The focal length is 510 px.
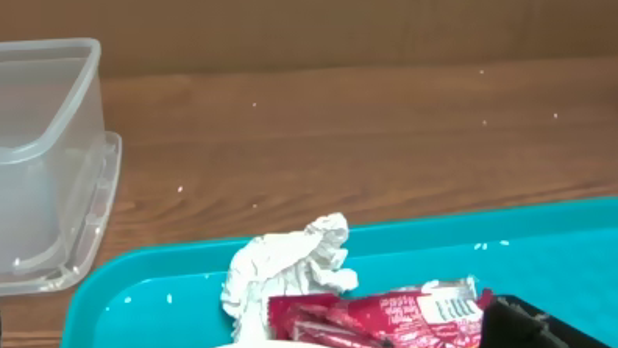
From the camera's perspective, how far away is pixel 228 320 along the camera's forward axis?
0.982 feet

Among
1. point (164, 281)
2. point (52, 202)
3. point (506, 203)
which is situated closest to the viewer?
point (52, 202)

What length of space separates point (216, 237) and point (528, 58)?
18.85 inches

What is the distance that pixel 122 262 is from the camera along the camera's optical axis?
0.311 m

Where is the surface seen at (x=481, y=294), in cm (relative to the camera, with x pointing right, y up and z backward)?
(10.3, -7.2, -32.9)

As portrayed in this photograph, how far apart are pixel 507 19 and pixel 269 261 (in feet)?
1.552

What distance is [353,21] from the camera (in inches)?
23.29

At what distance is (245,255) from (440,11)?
0.424 m

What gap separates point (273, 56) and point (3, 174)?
391mm

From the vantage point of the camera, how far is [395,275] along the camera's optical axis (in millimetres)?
337

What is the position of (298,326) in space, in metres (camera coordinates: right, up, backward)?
(-0.006, -0.077, -0.263)

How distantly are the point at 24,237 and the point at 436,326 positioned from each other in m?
0.247

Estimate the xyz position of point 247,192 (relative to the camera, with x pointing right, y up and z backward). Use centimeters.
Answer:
(-5.0, -1.5, -40.7)

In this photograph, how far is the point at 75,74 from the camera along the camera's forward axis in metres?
0.390

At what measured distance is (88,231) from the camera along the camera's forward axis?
0.351 metres

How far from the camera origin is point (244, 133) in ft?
1.590

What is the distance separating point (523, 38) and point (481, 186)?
29.6cm

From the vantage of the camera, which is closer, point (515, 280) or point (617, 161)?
point (515, 280)

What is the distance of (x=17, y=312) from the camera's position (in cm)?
29.6

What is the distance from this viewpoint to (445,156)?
462 millimetres

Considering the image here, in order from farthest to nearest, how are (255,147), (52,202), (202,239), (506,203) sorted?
(255,147) → (506,203) → (202,239) → (52,202)

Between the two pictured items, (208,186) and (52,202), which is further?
(208,186)

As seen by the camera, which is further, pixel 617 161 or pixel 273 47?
pixel 273 47
